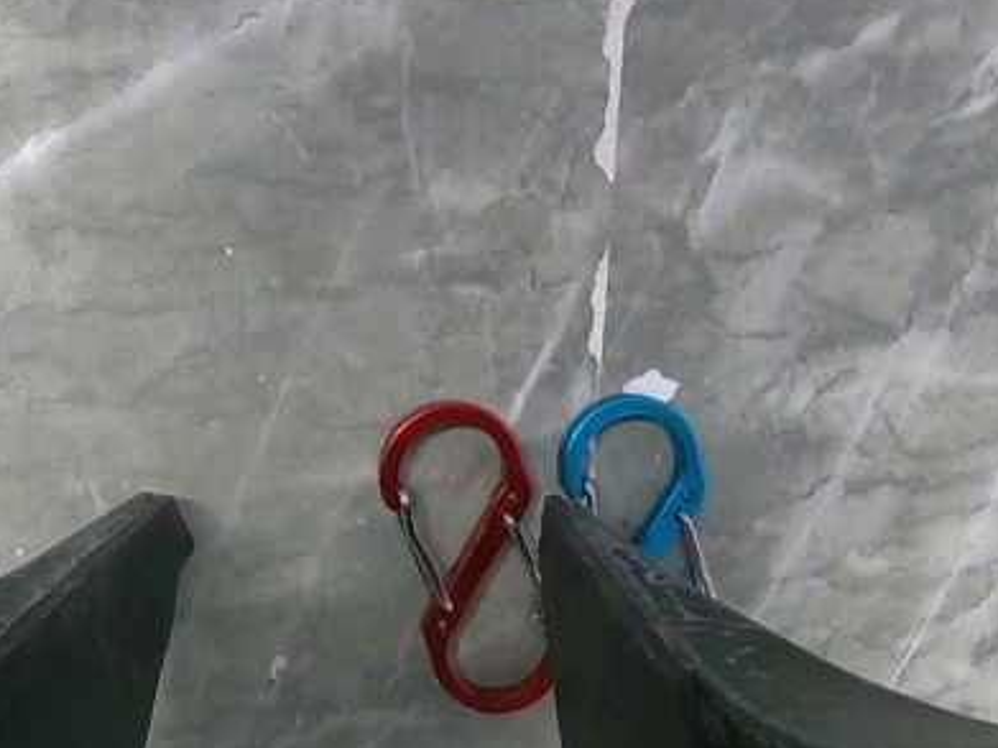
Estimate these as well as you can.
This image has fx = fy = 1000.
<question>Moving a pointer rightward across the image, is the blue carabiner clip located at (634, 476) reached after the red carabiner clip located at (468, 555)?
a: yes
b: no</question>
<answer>a</answer>
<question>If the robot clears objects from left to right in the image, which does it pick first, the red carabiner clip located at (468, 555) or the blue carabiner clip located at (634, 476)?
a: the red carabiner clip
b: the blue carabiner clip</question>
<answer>a</answer>
